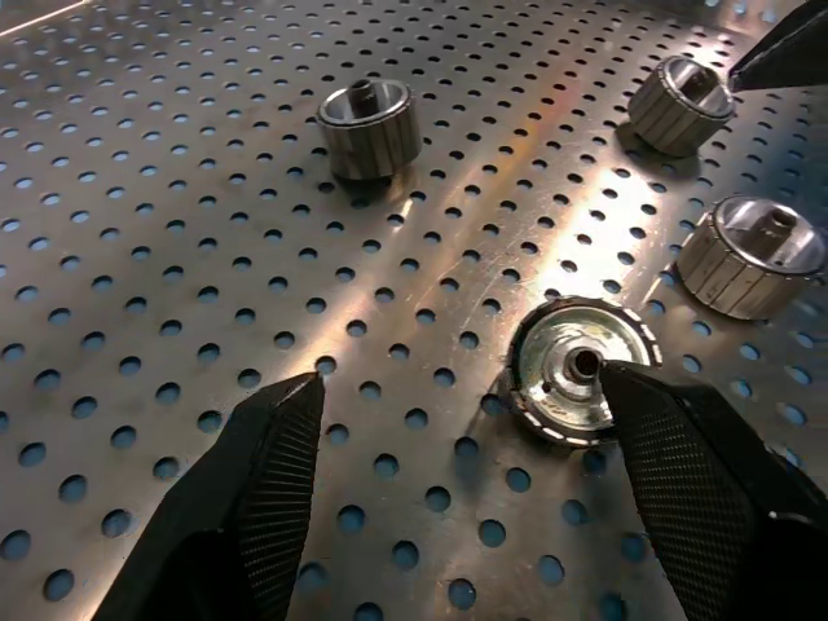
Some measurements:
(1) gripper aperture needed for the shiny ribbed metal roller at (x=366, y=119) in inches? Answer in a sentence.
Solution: I'd say 1.3 in.
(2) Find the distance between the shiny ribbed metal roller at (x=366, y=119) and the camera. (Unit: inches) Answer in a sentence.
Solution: I'd estimate 6.7 in.
